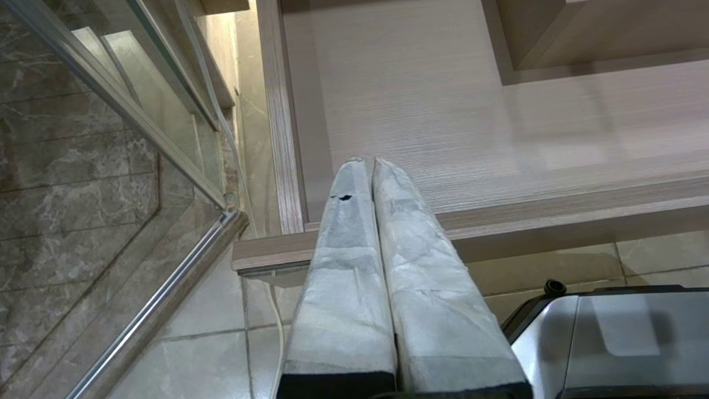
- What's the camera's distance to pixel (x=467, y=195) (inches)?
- 19.0in
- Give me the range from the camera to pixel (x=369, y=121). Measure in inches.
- 19.5in
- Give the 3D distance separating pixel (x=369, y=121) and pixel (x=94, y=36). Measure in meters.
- 0.269m
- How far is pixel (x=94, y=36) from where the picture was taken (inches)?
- 12.5in
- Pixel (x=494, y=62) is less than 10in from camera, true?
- no
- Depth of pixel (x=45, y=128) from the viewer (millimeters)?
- 709mm
